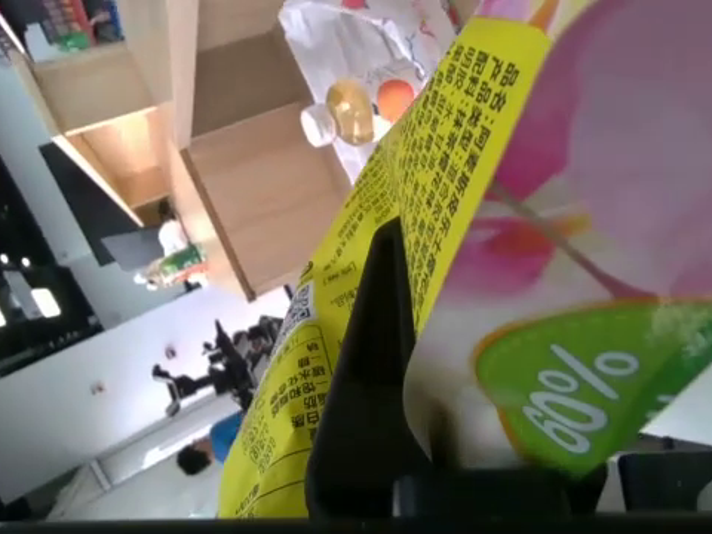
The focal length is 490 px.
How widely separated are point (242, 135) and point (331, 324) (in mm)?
880

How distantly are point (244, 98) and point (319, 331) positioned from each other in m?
0.885

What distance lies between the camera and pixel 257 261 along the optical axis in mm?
955

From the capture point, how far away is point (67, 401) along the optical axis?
4.504 metres

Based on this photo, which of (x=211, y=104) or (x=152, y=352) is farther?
(x=152, y=352)

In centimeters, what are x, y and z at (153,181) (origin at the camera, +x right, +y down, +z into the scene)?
(-70.7, -30.0, 174.3)

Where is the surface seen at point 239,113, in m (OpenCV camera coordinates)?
(-0.215, -0.286, 0.918)

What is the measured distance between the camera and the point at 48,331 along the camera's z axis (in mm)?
5350

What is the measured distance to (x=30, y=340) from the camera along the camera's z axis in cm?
524.3

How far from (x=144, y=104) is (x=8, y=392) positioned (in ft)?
15.144

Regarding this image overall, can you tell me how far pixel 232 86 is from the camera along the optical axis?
91.0 cm

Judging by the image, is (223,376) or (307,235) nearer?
(307,235)

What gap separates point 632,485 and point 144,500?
4492 mm

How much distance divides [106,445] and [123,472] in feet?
1.005

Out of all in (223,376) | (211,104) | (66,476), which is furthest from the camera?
(66,476)

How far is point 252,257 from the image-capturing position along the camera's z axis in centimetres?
95.2

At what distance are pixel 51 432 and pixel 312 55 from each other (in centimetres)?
503.3

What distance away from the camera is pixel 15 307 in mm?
5323

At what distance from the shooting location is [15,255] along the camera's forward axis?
213.14 inches

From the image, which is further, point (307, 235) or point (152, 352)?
point (152, 352)

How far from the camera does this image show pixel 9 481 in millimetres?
4417

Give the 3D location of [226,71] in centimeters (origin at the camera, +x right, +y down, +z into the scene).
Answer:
(-23.7, -35.9, 90.6)

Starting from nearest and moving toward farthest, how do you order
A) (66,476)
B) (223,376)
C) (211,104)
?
(211,104)
(223,376)
(66,476)
